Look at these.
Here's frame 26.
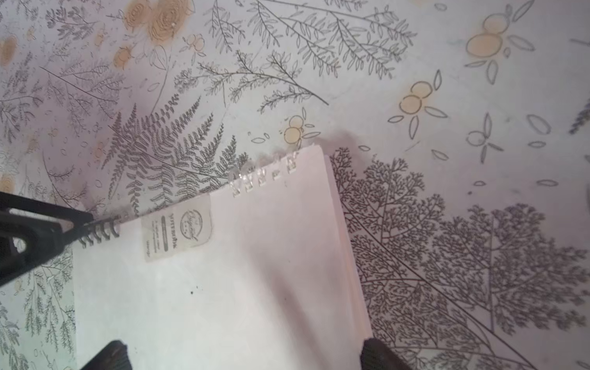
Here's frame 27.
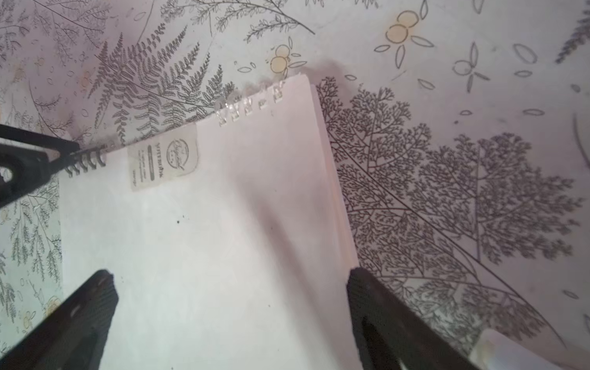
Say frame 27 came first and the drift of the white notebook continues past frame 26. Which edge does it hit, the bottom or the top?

the bottom

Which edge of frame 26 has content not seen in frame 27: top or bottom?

top

